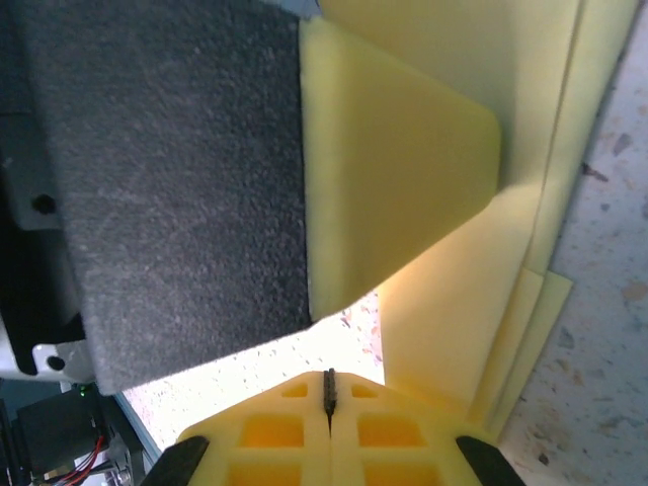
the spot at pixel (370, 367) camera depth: 107 millimeters
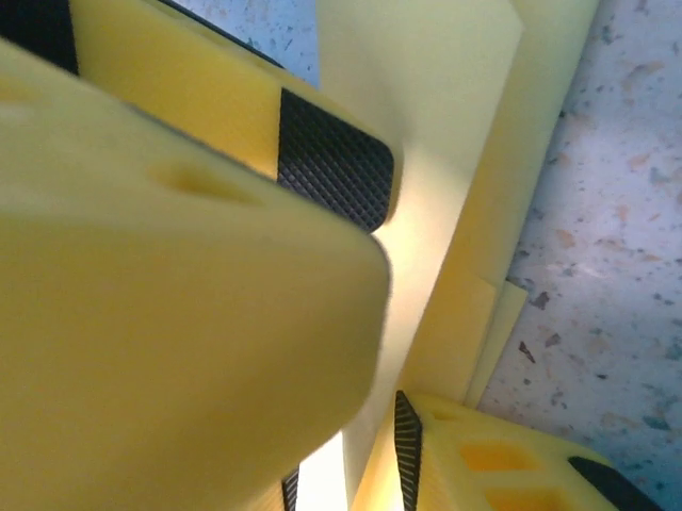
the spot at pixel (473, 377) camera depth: 84 millimeters
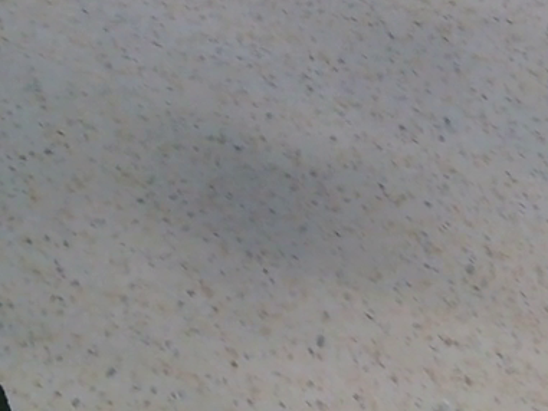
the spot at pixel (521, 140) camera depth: 313 millimeters
